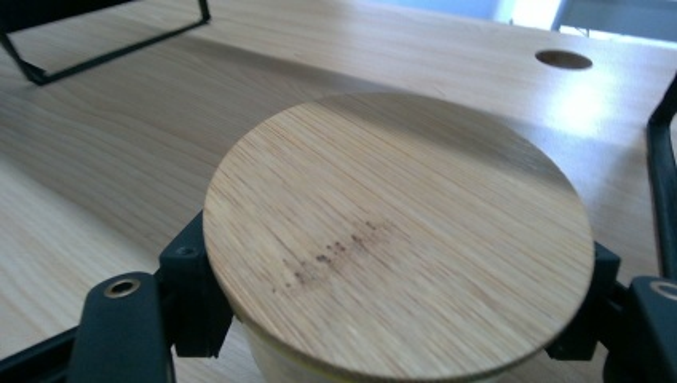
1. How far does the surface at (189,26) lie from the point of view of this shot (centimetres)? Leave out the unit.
40.7
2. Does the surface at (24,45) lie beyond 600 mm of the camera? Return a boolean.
False
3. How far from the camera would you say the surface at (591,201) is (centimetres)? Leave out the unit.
19.0
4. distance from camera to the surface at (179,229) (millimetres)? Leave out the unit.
177
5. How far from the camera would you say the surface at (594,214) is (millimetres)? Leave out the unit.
183
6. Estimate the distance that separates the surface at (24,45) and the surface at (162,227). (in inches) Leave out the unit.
14.1
